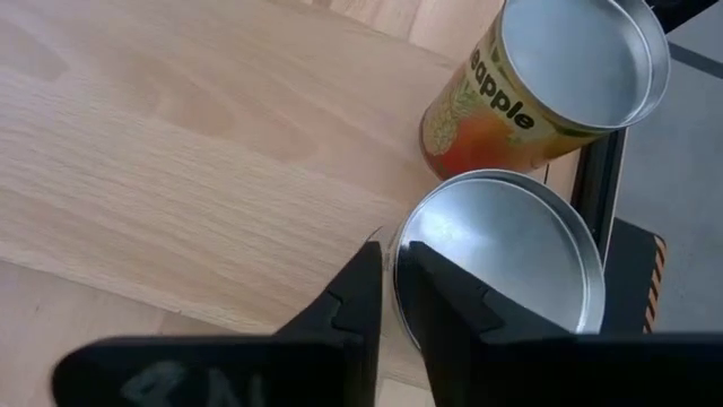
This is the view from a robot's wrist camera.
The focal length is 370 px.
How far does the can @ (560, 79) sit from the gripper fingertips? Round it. 9cm.
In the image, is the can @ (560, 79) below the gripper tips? No.
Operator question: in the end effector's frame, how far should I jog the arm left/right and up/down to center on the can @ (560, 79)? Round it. 6cm right, 5cm up.
